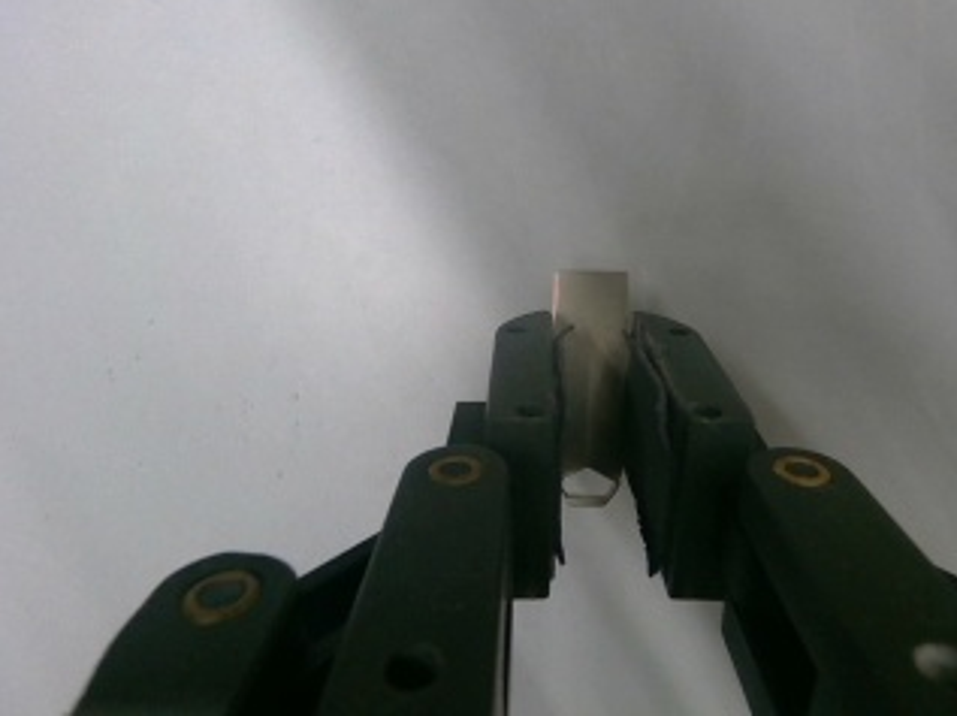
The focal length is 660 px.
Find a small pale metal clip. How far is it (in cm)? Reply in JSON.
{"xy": [593, 354], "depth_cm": 10.0}
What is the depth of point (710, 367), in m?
0.088
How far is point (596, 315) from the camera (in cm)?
10.1
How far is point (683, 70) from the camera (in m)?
0.132
